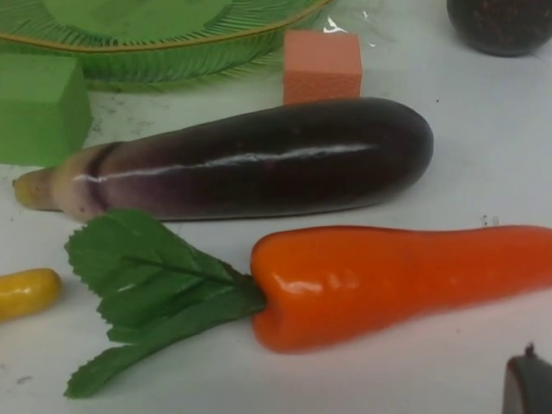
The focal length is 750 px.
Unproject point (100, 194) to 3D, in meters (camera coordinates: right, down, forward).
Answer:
(-0.067, -0.005, 0.293)

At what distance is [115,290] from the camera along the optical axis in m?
0.22

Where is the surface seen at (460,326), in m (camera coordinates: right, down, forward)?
(0.068, 0.044, 0.273)

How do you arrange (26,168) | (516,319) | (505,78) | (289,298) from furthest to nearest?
(505,78)
(26,168)
(516,319)
(289,298)

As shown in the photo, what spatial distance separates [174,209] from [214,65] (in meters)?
0.10

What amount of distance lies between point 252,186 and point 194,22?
0.17m

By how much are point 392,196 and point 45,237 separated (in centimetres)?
14.1

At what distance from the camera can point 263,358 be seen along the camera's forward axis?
261 mm

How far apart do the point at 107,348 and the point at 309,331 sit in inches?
2.54

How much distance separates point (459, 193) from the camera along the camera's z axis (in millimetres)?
328

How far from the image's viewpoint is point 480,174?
1.109 ft

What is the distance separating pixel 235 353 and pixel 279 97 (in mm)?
158

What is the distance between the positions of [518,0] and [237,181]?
0.628 feet

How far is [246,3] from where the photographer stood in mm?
446

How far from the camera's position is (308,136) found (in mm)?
294

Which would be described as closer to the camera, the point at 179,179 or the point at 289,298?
the point at 289,298

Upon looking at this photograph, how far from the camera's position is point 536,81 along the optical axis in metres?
0.40

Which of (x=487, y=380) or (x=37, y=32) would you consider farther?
(x=37, y=32)

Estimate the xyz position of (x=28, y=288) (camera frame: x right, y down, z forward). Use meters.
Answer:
(-0.083, 0.028, 0.260)

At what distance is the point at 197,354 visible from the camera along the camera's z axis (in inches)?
10.30

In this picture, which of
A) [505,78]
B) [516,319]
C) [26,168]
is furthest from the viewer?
[505,78]

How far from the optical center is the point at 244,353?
0.26 meters

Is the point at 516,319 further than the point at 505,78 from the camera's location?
No
